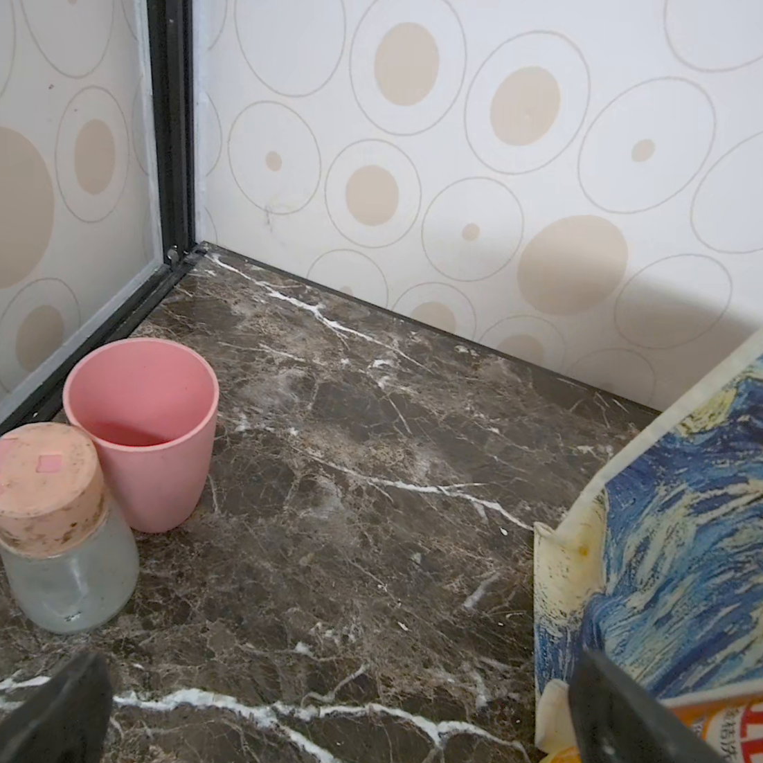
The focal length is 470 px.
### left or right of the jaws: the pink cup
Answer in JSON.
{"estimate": "left"}

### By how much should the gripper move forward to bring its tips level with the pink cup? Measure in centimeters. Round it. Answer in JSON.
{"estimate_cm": 20}

